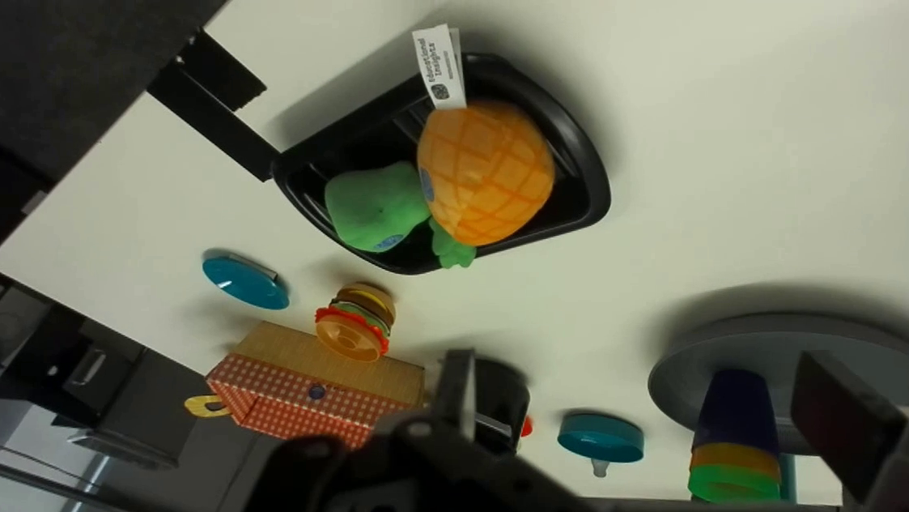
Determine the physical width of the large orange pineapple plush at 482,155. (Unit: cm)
7.6 centimeters

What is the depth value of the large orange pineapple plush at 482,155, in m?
0.323 meters

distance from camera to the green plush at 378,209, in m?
0.421 meters

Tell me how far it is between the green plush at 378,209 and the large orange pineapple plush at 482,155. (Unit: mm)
127 millimeters

